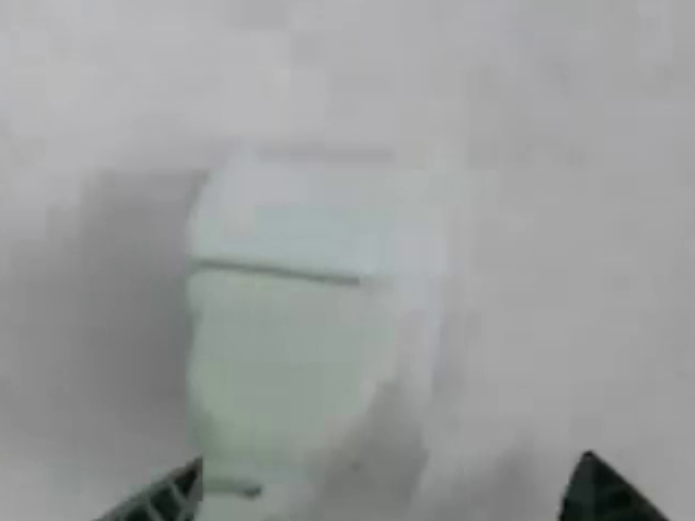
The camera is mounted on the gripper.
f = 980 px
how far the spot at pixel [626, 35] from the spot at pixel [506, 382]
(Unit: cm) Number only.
5.0
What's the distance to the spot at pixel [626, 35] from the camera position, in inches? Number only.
4.7
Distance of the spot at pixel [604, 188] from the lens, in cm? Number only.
12.8
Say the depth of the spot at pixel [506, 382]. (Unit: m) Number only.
0.142
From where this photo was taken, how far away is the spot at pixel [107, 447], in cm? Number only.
14.8
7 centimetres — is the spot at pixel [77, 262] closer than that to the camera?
No.
